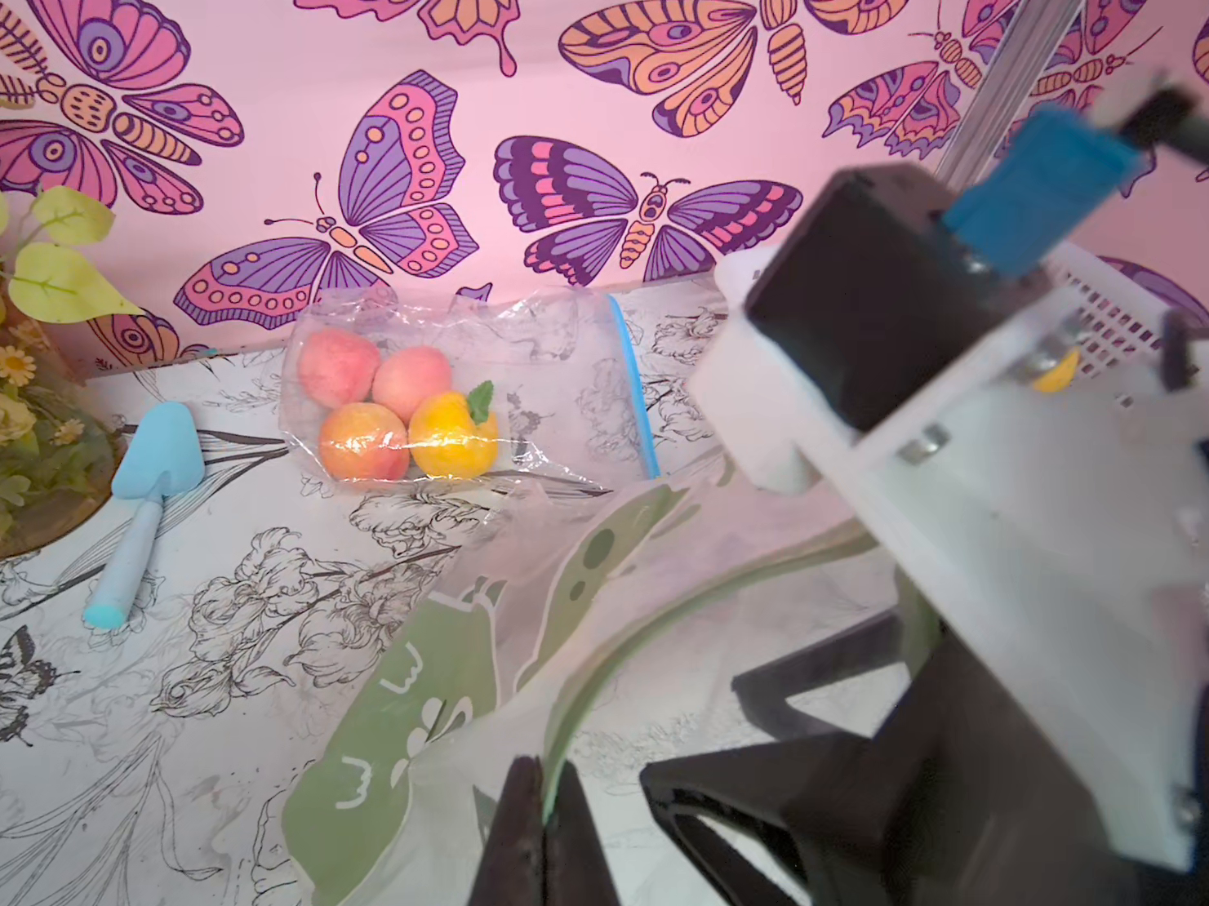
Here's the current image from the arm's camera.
If this image were rotated a full 360 degrees, on which side of the blue trowel would the peach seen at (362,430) be, right or left? -> Right
If a card slides sideways across the lens and the blue trowel is still visible after the peach is hidden, which side did the card come from, left or right? -> Right
